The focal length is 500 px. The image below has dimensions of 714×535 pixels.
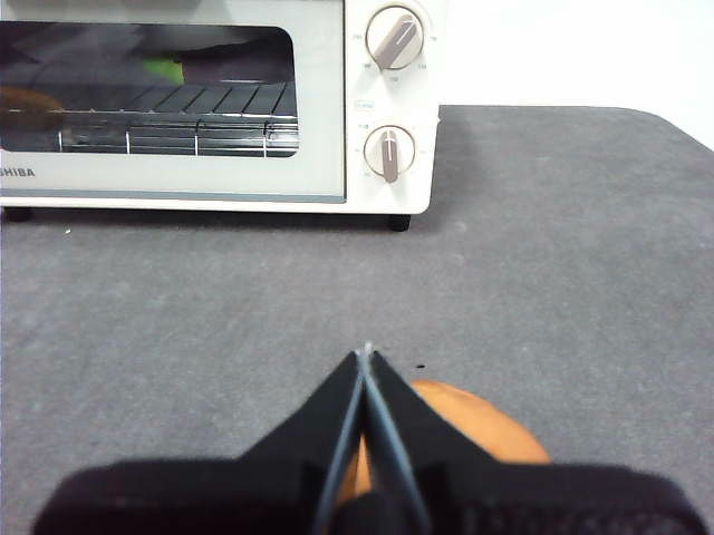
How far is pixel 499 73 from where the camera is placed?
70.5 centimetres

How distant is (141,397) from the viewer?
269 millimetres

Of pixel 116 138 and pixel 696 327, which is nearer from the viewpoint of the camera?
pixel 696 327

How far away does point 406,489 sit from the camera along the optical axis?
79 mm

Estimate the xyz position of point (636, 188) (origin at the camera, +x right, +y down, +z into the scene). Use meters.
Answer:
(0.269, -0.077, 0.504)

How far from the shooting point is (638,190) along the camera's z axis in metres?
0.504

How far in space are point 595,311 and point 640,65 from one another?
1.715 ft

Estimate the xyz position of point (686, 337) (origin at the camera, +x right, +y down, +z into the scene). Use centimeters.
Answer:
(20.4, 4.6, 32.2)

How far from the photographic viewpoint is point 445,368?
0.962 ft

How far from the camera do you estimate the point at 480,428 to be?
188mm

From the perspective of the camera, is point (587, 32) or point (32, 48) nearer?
point (32, 48)

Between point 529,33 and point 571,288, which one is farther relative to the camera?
point 529,33

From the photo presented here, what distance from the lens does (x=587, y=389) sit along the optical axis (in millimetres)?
284

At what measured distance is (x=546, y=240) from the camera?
1.368ft

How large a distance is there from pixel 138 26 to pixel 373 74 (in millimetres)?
151

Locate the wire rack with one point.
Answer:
(169, 125)

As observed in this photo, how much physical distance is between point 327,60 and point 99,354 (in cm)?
23.0

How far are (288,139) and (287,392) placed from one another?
0.599 feet

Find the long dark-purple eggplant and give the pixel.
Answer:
[229,69]
